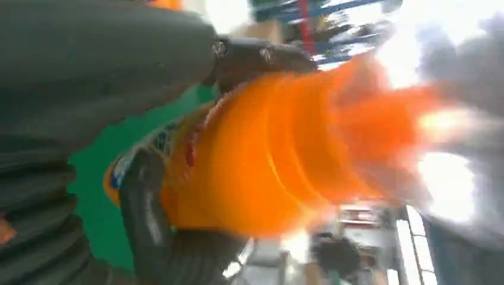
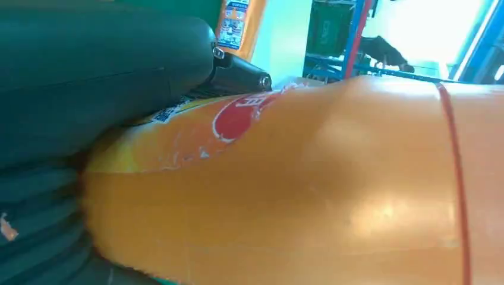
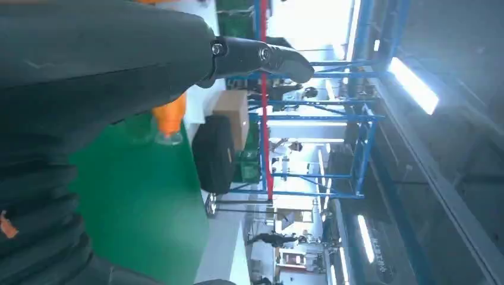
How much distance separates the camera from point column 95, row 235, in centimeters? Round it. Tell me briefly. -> Approximately 42 centimeters.
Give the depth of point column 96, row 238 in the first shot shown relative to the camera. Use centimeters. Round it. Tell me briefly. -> 37 centimeters, roughly.
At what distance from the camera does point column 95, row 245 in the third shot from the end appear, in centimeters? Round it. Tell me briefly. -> Around 37 centimeters.
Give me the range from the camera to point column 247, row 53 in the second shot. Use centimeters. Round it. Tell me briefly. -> The camera is 49 centimeters from point column 247, row 53 in the second shot.
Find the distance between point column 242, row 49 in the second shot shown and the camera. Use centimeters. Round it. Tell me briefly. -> Maybe 47 centimeters.
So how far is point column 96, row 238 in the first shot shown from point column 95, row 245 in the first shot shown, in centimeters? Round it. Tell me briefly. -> approx 1 centimeter
